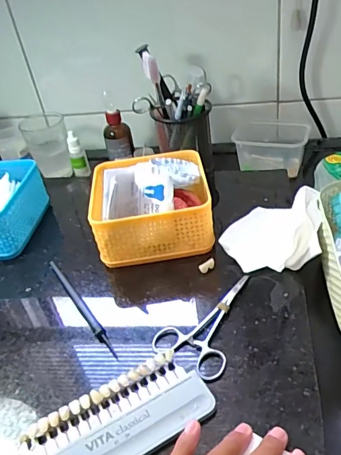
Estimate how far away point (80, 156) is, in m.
0.657
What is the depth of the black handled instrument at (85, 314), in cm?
43.2
